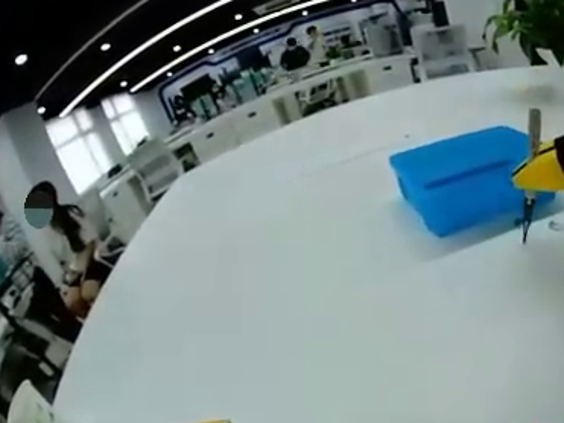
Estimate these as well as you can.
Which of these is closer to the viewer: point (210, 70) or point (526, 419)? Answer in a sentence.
I'd say point (526, 419).
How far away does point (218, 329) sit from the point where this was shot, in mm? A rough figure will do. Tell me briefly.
About 311 mm from the camera.
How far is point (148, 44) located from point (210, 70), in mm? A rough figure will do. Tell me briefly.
Looks like 1443 mm.
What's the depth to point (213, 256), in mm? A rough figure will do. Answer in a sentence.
I'd say 456 mm.
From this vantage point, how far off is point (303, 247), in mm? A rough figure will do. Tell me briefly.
About 369 mm from the camera.
